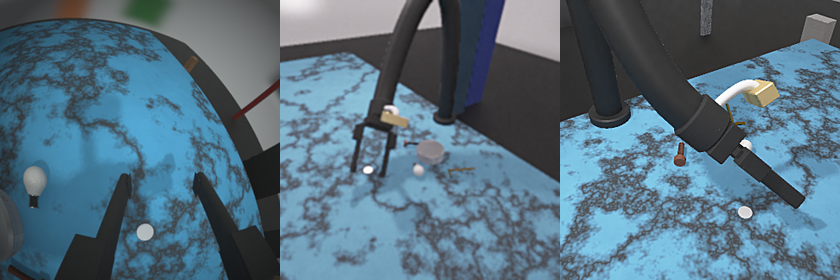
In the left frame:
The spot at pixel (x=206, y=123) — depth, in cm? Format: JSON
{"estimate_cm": 29.7}
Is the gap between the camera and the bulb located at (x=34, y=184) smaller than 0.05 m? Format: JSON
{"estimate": false}
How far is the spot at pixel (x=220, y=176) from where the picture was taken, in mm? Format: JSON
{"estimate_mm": 234}
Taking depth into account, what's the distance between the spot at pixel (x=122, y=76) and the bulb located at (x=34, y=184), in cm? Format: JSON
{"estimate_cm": 25.2}
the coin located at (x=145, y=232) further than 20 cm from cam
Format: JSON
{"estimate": false}
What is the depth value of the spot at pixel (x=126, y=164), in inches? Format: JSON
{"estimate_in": 6.9}
